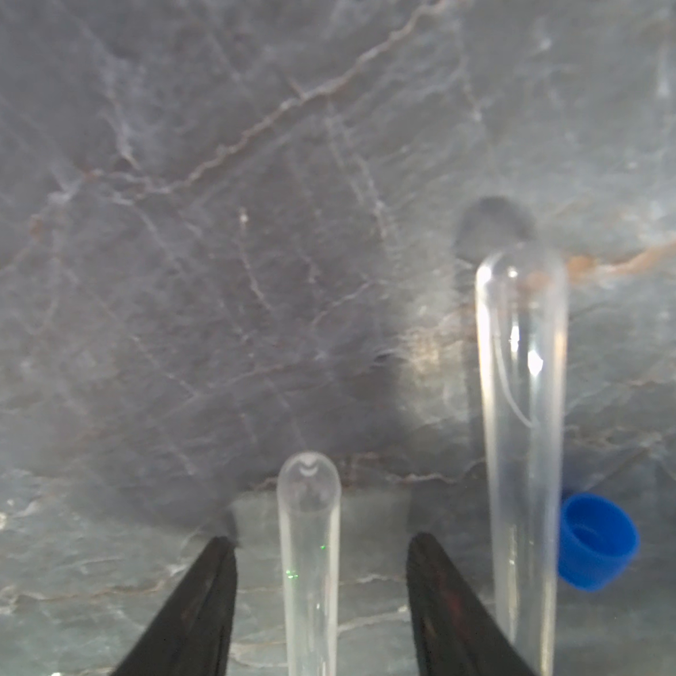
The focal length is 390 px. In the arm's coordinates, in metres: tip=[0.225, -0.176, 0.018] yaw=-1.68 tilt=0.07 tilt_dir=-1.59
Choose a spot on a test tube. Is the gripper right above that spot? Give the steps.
Test tube: at (307, 490)
Spot straight below the gripper: (313, 542)
Offset right in the picture ≈ -0.001 m
Offset up in the picture ≈ 0.018 m
Picture right, in the arm's axes = (cos(yaw), sin(yaw)) = (cos(-1.68), sin(-1.68)) = (-0.109, -0.994)
Picture up, in the arm's axes = (-sin(yaw), cos(yaw)) = (0.994, -0.109)
Move = offset right · picture right + offset up · picture up = -0.001 · (-0.109, -0.994) + 0.018 · (0.994, -0.109) = (0.018, -0.001) m
Goal = tip + move = (0.225, -0.176) + (0.018, -0.001) = (0.243, -0.177) m
Length of the move = √(0.018² + (-0.001)²) = 0.018 m
Lined up (within 0.02 m)? 0.018 < 0.02, so yes
